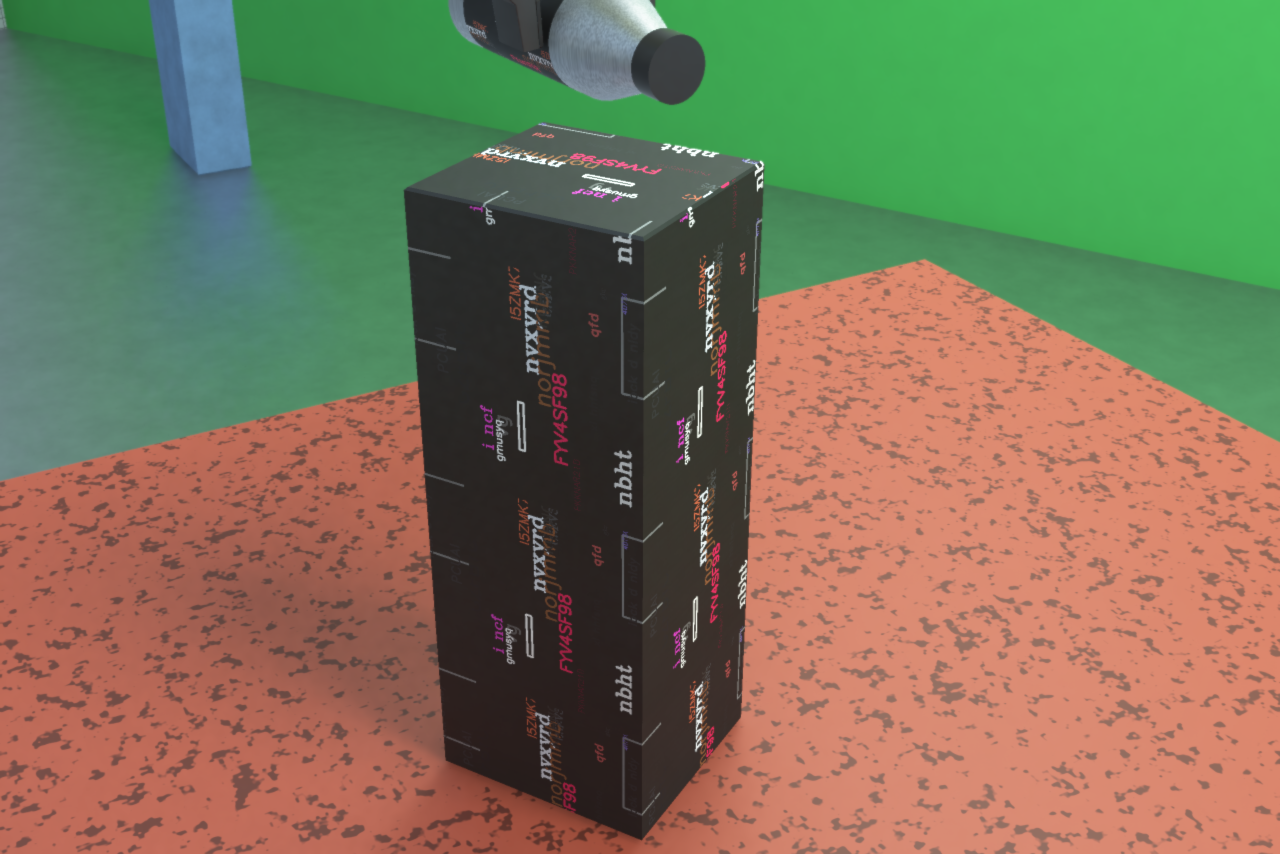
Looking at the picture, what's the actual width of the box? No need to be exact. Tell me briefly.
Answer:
roughly 0.10 m
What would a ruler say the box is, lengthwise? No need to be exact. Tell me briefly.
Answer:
Approximately 0.21 m.
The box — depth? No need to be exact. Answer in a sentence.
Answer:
It's 0.42 m away.
